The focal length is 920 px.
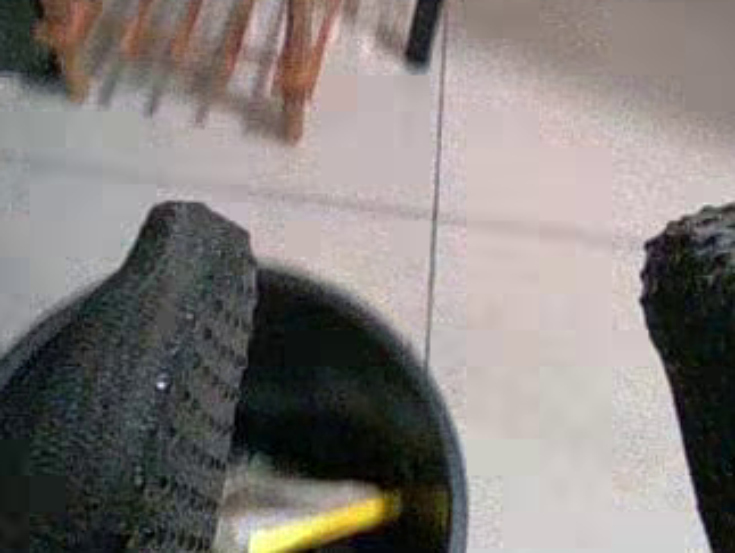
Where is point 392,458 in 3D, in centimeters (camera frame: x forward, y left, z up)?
(54.2, -1.5, -10.3)

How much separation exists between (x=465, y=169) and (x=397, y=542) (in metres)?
0.386

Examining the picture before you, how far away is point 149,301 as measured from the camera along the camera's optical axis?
7.7 cm

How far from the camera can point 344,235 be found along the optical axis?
795 millimetres

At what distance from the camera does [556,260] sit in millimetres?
808

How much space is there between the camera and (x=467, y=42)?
90.0 centimetres

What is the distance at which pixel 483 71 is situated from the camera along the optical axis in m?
0.887

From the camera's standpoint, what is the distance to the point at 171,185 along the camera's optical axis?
79.6cm

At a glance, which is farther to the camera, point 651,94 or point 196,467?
point 651,94

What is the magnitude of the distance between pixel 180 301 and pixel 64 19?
73.2 cm

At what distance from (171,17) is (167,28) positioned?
14 mm

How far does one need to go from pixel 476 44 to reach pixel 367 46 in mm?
112

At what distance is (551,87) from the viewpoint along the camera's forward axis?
2.912 ft

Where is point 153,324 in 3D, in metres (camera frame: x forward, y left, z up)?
(0.074, 0.017, -0.004)

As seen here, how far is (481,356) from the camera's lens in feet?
2.504

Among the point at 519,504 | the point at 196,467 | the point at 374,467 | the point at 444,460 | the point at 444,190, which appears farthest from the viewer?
the point at 444,190

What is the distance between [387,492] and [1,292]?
372 mm

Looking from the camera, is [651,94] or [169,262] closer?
[169,262]

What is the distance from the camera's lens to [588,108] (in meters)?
0.881

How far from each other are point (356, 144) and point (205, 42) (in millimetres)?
178

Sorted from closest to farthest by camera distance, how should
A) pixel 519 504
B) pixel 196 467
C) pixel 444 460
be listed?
pixel 196 467 < pixel 444 460 < pixel 519 504

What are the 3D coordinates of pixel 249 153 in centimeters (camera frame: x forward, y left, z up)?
(81.9, 10.6, 11.1)
